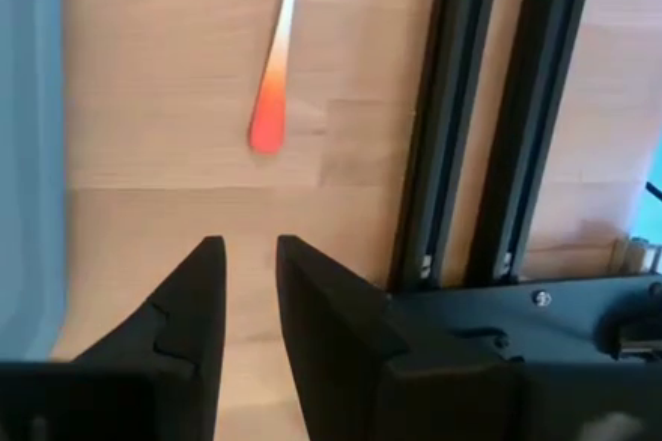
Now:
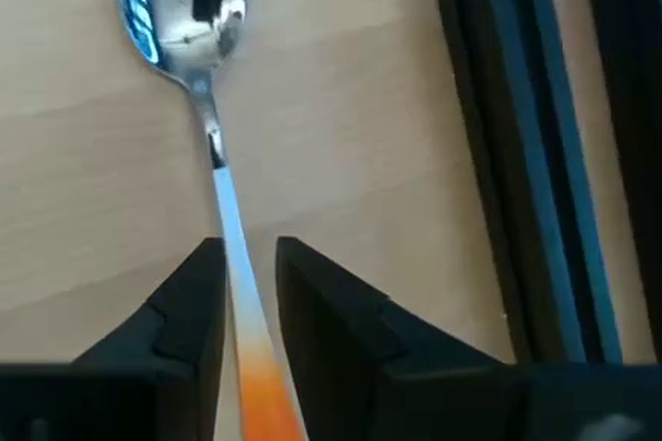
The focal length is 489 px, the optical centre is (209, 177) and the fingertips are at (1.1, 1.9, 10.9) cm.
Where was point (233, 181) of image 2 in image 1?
out of view
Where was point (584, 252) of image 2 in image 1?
[465, 94]
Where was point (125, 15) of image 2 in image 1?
out of view
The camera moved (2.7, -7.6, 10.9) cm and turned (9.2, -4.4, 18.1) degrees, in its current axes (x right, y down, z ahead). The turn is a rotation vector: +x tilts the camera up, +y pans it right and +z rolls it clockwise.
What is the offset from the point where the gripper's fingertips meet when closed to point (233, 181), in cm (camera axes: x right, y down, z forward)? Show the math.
Match in image 1: out of view, so can't triangulate
Estimated depth: about 14.1 cm
Right of the camera = (x - centre x) * depth / focal length = (233 - 209) * 14.1 / 489 = 0.7 cm
Down from the camera = (y - centre y) * depth / focal length = (181 - 177) * 14.1 / 489 = 0.1 cm
From the fingertips = (right, down, depth) - fingertips = (0.7, 0.1, 14.1) - (1.1, 1.9, 10.9) = (-0.4, -1.8, 3.2) cm
Between the fingers? no
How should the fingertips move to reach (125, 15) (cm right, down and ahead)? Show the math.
Match in image 1: out of view, so can't triangulate
Estimated depth: about 12.1 cm
Right of the camera = (x - centre x) * depth / focal length = (125 - 209) * 12.1 / 489 = -2.1 cm
Down from the camera = (y - centre y) * depth / focal length = (15 - 177) * 12.1 / 489 = -4.0 cm
From the fingertips = (right, down, depth) - fingertips = (-2.1, -4.0, 12.1) - (1.1, 1.9, 10.9) = (-3.2, -5.9, 1.2) cm
Between the fingers? no
